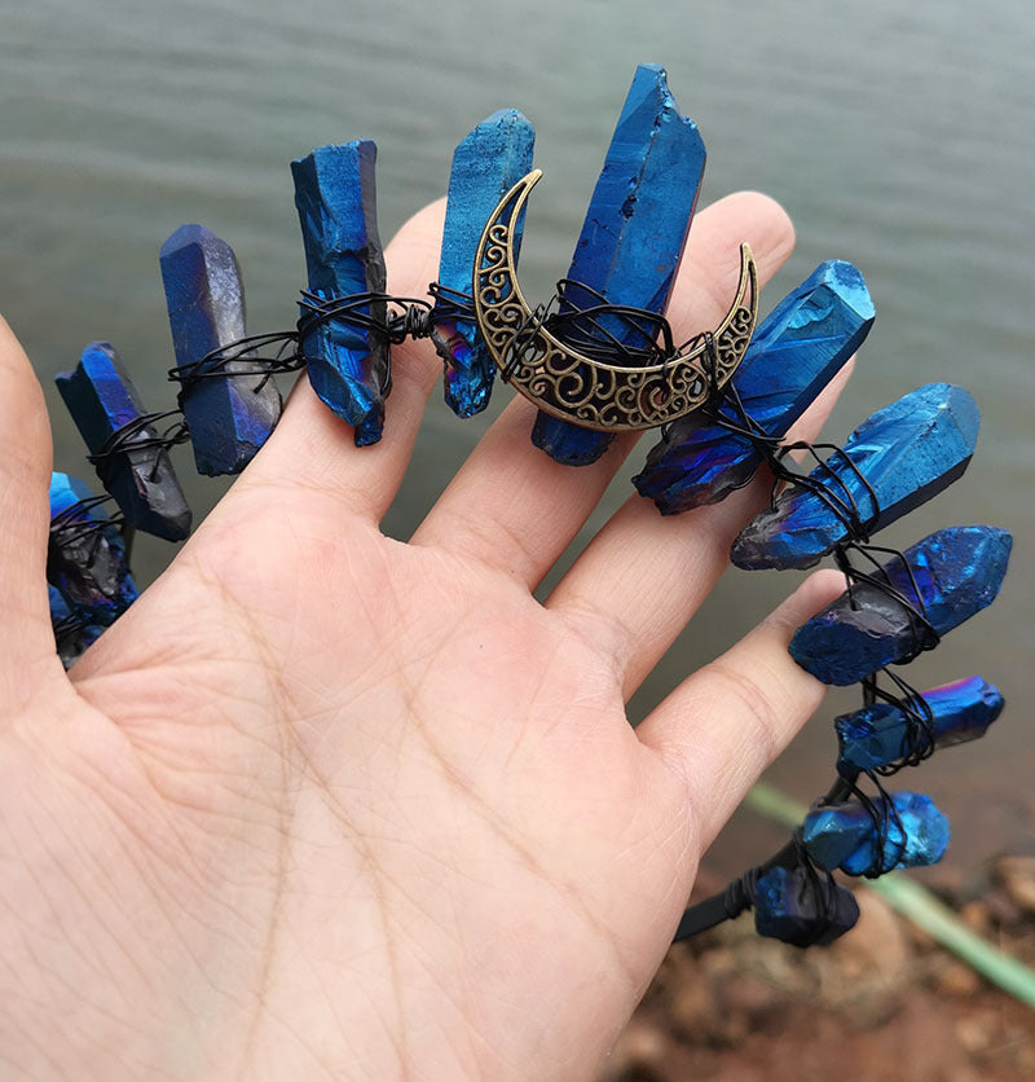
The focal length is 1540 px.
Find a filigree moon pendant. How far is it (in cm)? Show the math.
Location: (588, 374)
Opposite edges: (474, 297), (719, 387)
Size in pixels = √((719 − 474)² + (387 − 297)²) = 261 px
True size ≈ 3.8 cm
Depth = focal length × true size / size in pixels = 1540 × 3.8 / 261 = 22.4 cm
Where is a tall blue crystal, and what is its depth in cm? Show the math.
Location: (633, 231)
Opposite edges: (567, 463), (664, 71)
Size in pixels = √((664 − 567)² + (463 − 71)²) = 404 px
True size ≈ 5.8 cm
Depth = focal length × true size / size in pixels = 1540 × 5.8 / 404 = 22.1 cm
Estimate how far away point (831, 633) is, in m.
0.231
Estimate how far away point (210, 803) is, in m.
0.200
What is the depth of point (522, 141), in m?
0.224
